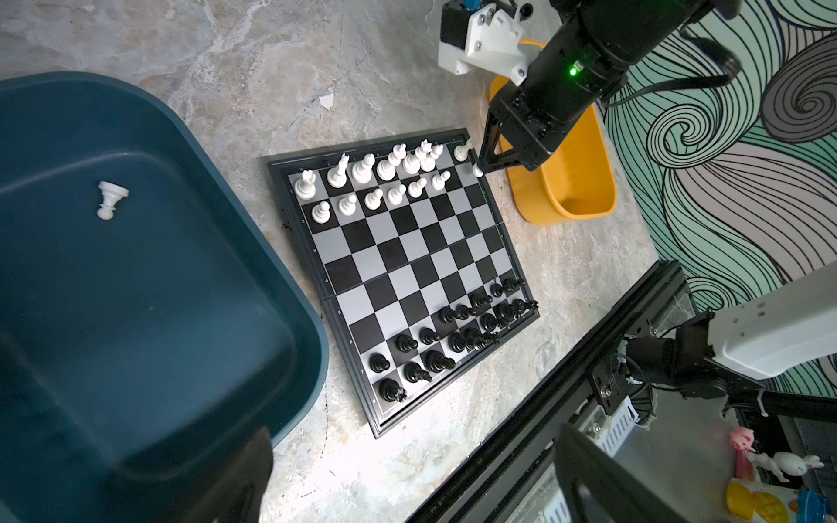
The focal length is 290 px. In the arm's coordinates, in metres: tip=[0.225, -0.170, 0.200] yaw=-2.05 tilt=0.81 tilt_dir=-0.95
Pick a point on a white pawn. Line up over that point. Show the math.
White pawn: pixel (478, 170)
Going straight down, the gripper lands at: (315, 379)
Error right in the picture ≈ 0.171 m
Error up in the picture ≈ 0.222 m
Picture right, in the arm's axes = (cos(yaw), sin(yaw)) = (cos(-2.05), sin(-2.05)) = (-0.461, -0.887)
Picture up, in the arm's axes = (-sin(yaw), cos(yaw)) = (0.887, -0.461)
Move = error right · picture right + error up · picture up = 0.171 · (-0.461, -0.887) + 0.222 · (0.887, -0.461) = (0.118, -0.254) m
New position = tip + move = (0.225, -0.170) + (0.118, -0.254) = (0.343, -0.424) m
Distance to move = √(0.118² + (-0.254)²) = 0.280 m
Lined up before moving (within 0.02 m)? 0.280 ≥ 0.02, so no
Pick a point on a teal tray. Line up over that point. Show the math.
Teal tray: pixel (135, 294)
Going straight down, the gripper lands at: (315, 379)
Error right in the picture ≈ -0.134 m
Error up in the picture ≈ 0.062 m
Picture right, in the arm's axes = (cos(yaw), sin(yaw)) = (cos(-2.05), sin(-2.05)) = (-0.461, -0.887)
Picture up, in the arm's axes = (-sin(yaw), cos(yaw)) = (0.887, -0.461)
Move = error right · picture right + error up · picture up = -0.134 · (-0.461, -0.887) + 0.062 · (0.887, -0.461) = (0.117, 0.090) m
New position = tip + move = (0.225, -0.170) + (0.117, 0.090) = (0.342, -0.080) m
Distance to move = √(0.117² + 0.090²) = 0.148 m
Lined up before moving (within 0.02 m)? 0.148 ≥ 0.02, so no
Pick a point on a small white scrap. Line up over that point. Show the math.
Small white scrap: pixel (327, 100)
Going straight down, the gripper lands at: (315, 379)
Error right in the picture ≈ -0.008 m, ignoring height (the point only appears right of the landing spot because of the viewpoint)
Error up in the picture ≈ 0.271 m
Picture right, in the arm's axes = (cos(yaw), sin(yaw)) = (cos(-2.05), sin(-2.05)) = (-0.461, -0.887)
Picture up, in the arm's axes = (-sin(yaw), cos(yaw)) = (0.887, -0.461)
Move = error right · picture right + error up · picture up = -0.008 · (-0.461, -0.887) + 0.271 · (0.887, -0.461) = (0.244, -0.118) m
New position = tip + move = (0.225, -0.170) + (0.244, -0.118) = (0.469, -0.288) m
Distance to move = √(0.244² + (-0.118)²) = 0.271 m
Lined up before moving (within 0.02 m)? 0.271 ≥ 0.02, so no
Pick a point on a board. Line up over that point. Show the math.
Board: pixel (408, 253)
Going straight down, the gripper lands at: (315, 379)
Error right in the picture ≈ 0.082 m
Error up in the picture ≈ 0.115 m
Picture right, in the arm's axes = (cos(yaw), sin(yaw)) = (cos(-2.05), sin(-2.05)) = (-0.461, -0.887)
Picture up, in the arm's axes = (-sin(yaw), cos(yaw)) = (0.887, -0.461)
Move = error right · picture right + error up · picture up = 0.082 · (-0.461, -0.887) + 0.115 · (0.887, -0.461) = (0.064, -0.126) m
New position = tip + move = (0.225, -0.170) + (0.064, -0.126) = (0.289, -0.296) m
Distance to move = √(0.064² + (-0.126)²) = 0.141 m
Lined up before moving (within 0.02 m)? 0.141 ≥ 0.02, so no
